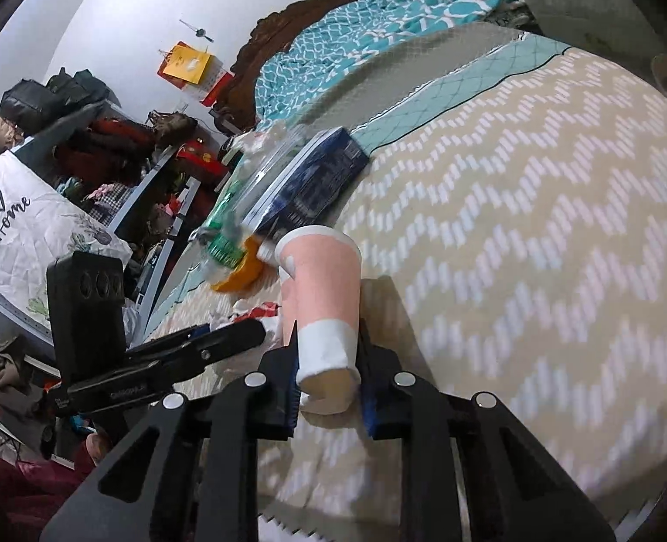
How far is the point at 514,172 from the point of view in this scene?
0.404 ft

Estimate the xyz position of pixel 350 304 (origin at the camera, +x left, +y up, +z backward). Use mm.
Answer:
(-6, -12, -98)

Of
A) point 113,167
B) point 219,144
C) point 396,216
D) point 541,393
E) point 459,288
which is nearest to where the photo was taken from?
point 541,393

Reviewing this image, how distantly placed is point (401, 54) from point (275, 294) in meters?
0.441

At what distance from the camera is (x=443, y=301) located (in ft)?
0.406

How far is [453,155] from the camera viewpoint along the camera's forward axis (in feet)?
0.541

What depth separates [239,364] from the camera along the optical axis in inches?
6.45

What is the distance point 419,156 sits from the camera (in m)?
0.191

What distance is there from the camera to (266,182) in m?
0.255

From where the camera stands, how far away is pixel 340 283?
10.4 cm

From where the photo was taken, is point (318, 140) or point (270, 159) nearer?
point (318, 140)

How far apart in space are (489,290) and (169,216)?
1.946m

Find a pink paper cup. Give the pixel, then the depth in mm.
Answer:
(322, 291), 98 mm

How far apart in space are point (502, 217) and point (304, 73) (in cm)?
168.5

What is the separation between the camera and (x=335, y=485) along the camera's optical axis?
10.8 cm

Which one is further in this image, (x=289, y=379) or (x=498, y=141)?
(x=498, y=141)

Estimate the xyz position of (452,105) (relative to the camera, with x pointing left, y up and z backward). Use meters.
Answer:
(-0.109, 0.150, -0.193)

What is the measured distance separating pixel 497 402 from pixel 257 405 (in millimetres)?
70
